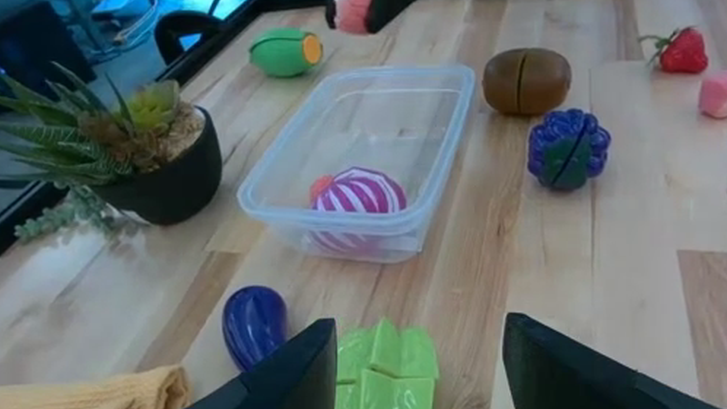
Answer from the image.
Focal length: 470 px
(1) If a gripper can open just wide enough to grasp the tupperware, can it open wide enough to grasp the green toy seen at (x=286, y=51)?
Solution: Yes.
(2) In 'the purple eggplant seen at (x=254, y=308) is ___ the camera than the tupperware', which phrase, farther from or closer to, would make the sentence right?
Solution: Closer to.
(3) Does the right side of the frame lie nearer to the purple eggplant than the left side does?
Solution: No.
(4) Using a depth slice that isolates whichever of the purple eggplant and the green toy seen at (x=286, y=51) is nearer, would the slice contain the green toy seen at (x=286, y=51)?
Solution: No.
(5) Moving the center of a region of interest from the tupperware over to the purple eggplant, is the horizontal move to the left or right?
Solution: Left.
